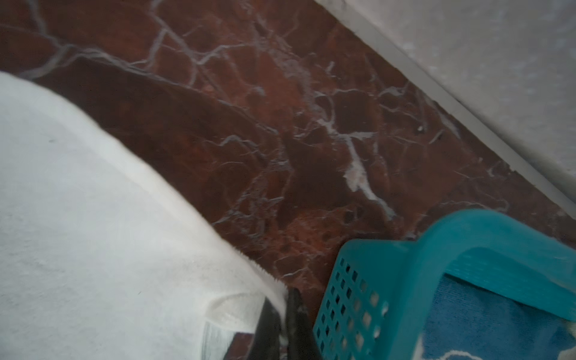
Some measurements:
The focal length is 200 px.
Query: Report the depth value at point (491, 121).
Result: It's about 9.0 inches away.
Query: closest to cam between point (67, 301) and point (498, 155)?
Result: That would be point (67, 301).
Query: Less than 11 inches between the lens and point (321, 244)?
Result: yes
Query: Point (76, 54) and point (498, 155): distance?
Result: Roughly 15.0 inches.
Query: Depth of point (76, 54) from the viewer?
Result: Point (76, 54) sits about 5.3 inches away.
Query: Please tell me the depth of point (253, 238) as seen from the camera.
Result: Its depth is about 6.4 inches.
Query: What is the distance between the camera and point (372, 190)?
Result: I'd say 7.3 inches.
